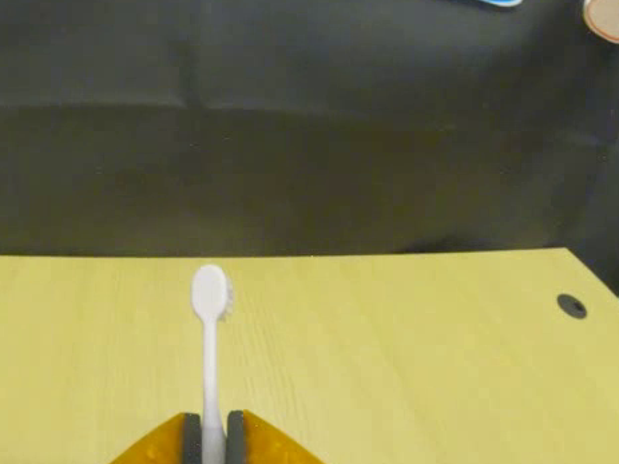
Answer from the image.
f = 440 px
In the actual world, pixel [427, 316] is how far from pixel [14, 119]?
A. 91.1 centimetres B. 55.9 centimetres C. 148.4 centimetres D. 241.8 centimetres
B

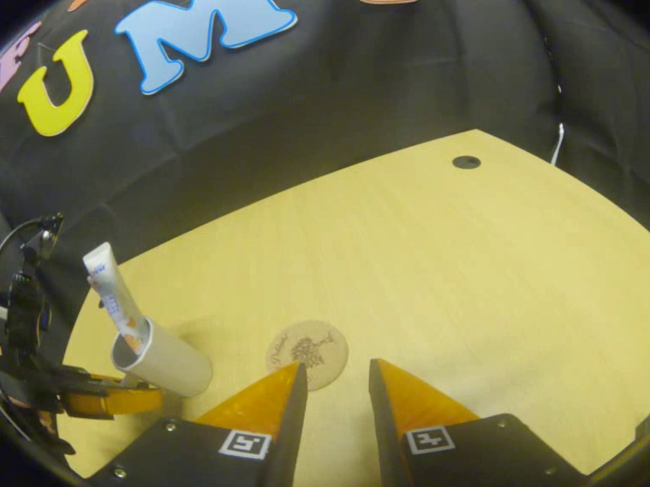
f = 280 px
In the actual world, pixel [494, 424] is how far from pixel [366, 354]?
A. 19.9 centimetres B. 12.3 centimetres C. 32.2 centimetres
A

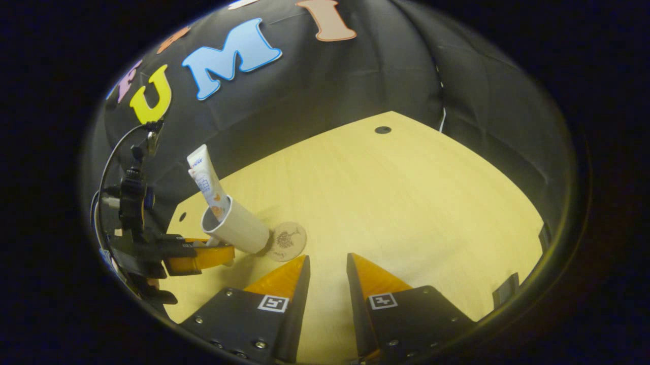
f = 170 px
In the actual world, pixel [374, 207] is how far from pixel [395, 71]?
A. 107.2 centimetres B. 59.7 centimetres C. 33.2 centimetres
B

